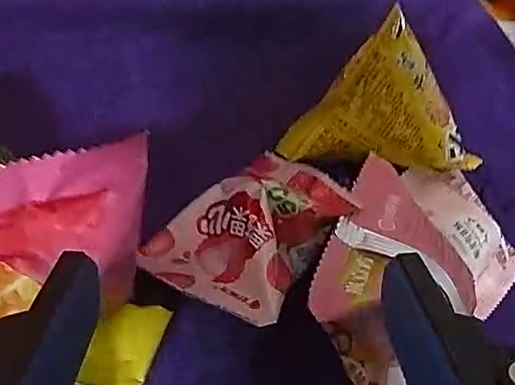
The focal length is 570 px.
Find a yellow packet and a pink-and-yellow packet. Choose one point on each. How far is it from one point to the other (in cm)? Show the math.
Yellow packet: at (389, 97), depth: about 21.3 cm
Pink-and-yellow packet: at (29, 216), depth: about 14.6 cm
Gap across the image: about 12.1 cm
Depth gap = 21.3 - 14.6 = 6.7 cm
Straight-line distance = sqrt(gap across the image^2 + depth gap^2) = sqrt(12.1^2 + 6.7^2) = 13.8 cm
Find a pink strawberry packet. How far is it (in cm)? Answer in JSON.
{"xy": [242, 235], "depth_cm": 18.7}
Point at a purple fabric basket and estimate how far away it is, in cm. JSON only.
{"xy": [66, 69], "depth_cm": 22.6}
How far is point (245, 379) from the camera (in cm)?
19.6
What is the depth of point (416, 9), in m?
0.282
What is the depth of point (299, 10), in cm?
26.3
